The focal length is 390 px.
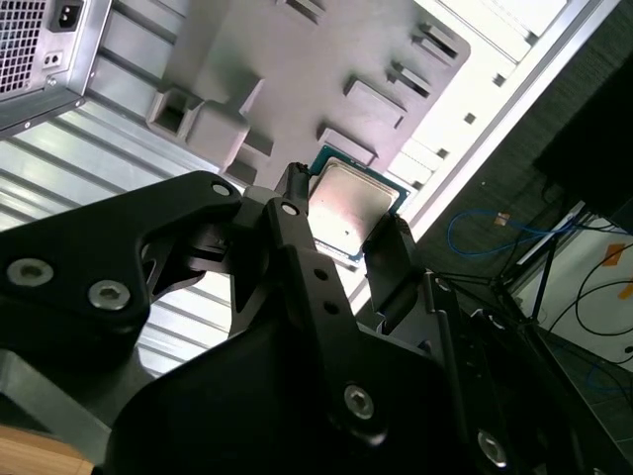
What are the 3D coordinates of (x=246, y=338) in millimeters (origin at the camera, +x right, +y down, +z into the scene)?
(-13, 20, 74)

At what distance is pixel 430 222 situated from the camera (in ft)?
1.384

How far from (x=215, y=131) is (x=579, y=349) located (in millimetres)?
1832

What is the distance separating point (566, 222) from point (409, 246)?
46.69 inches

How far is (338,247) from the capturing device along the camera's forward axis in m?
0.155

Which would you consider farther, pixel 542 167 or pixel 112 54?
pixel 542 167

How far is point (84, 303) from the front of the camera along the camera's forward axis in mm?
61

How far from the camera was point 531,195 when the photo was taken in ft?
4.387

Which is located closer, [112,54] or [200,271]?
[200,271]

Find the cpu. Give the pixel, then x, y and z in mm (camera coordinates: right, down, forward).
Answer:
[344,203], at (11, -12, 145)

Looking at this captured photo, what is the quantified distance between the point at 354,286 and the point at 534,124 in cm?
106.2

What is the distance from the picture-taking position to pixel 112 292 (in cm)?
6.6

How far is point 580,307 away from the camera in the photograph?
1425mm

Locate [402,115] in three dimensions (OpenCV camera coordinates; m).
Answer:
(0.077, -0.107, 0.347)

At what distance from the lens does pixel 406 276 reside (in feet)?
0.414

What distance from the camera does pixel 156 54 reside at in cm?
33.3

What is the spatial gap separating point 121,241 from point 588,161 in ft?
4.382

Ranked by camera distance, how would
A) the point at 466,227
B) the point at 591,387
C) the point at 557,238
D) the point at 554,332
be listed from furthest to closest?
1. the point at 591,387
2. the point at 554,332
3. the point at 466,227
4. the point at 557,238
